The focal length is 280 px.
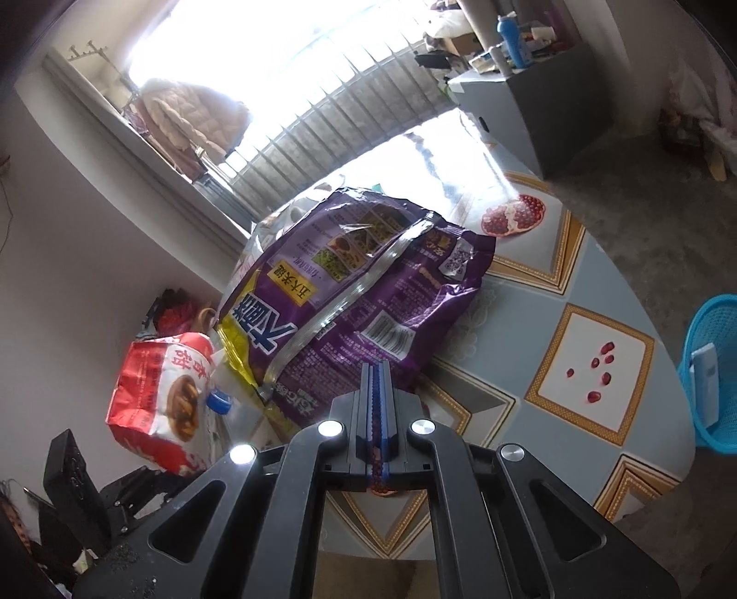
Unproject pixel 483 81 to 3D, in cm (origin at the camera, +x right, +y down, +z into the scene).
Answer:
(34.6, -72.4, 66.1)

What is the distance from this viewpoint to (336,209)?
0.23 m

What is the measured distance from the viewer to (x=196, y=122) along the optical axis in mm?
1302

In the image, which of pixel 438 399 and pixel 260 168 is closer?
pixel 438 399

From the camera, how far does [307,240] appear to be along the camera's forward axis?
0.23 m

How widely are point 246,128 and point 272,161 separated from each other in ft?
1.77

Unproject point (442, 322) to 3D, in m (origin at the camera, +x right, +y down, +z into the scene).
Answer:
(0.045, 0.012, 0.191)

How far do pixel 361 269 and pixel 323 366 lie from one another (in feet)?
0.25

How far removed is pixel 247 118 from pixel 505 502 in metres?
2.18

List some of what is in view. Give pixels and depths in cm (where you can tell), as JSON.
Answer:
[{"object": "blue basket", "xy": [709, 369]}, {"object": "purple bag", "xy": [364, 286], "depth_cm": 21.0}]

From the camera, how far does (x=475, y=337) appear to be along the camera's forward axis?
188 mm

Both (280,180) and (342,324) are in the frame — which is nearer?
(342,324)

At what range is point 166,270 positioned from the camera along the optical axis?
1.08 m

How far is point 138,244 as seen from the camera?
951 mm

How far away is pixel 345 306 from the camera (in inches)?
8.15

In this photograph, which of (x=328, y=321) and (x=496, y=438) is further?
(x=328, y=321)

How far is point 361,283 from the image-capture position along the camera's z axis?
0.21 meters

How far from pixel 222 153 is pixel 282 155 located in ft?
2.22
